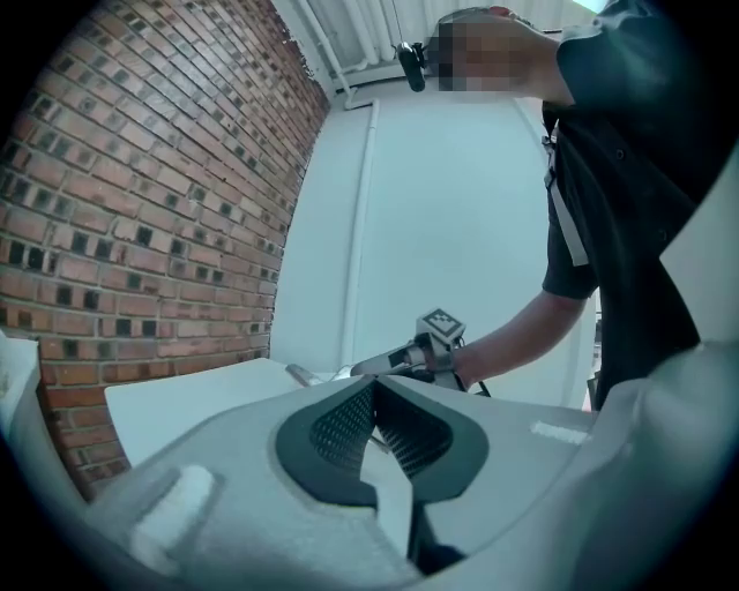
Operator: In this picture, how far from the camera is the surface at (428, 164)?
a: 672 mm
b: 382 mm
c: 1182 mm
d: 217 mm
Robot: a
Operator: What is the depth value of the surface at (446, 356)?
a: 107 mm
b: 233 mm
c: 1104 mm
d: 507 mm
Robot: b
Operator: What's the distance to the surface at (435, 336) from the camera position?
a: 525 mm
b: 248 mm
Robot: b
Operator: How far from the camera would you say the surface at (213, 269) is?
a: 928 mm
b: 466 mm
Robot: b
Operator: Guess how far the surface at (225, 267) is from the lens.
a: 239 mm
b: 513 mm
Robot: b
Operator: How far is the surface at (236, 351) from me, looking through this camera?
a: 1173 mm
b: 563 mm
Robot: b
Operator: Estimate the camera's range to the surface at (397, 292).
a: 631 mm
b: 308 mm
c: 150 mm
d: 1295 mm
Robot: a
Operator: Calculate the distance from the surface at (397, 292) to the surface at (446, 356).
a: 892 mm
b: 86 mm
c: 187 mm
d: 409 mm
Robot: d
